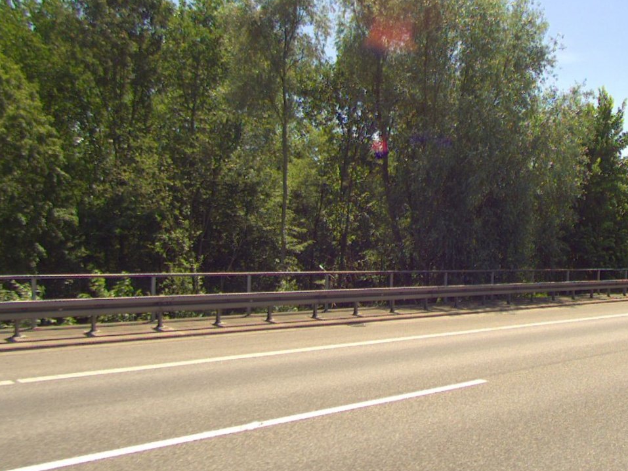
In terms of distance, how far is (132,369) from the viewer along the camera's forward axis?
29.3 feet

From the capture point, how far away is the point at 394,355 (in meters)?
9.97

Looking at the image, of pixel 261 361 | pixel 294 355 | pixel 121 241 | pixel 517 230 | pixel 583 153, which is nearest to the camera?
pixel 261 361

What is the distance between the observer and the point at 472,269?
20.8m

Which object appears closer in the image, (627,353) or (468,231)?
(627,353)

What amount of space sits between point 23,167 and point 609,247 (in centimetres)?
2642

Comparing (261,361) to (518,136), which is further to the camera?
(518,136)

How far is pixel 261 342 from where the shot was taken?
11745 mm

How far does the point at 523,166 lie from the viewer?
24385mm

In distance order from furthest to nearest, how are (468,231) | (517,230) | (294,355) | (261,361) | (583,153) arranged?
(583,153) > (517,230) > (468,231) > (294,355) > (261,361)

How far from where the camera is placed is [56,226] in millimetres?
27720

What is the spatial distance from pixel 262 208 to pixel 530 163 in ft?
57.6

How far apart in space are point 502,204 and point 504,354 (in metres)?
16.4

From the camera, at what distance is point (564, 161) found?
30.1m

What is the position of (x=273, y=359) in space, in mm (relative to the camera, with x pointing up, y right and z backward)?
(-1795, -589, -9778)

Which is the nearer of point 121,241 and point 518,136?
point 518,136

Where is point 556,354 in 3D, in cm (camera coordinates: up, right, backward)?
(-176, 373, -969)

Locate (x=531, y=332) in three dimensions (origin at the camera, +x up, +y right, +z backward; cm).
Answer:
(-189, 443, -1287)

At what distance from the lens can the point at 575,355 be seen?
964 centimetres

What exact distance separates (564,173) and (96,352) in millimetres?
25040

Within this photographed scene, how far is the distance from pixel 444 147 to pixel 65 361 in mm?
16099

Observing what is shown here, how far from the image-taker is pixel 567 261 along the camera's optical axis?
29.6m

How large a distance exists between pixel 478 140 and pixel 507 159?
9.77 feet
